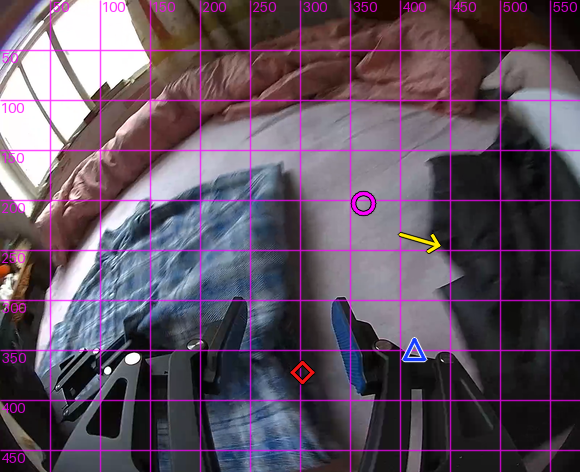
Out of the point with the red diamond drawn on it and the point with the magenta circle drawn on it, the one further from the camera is the point with the magenta circle drawn on it.
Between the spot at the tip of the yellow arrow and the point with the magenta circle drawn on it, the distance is 86 mm.
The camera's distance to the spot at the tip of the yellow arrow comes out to 155 mm.
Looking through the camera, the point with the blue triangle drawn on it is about 119 mm away.
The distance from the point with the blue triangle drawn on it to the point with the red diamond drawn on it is 79 mm.
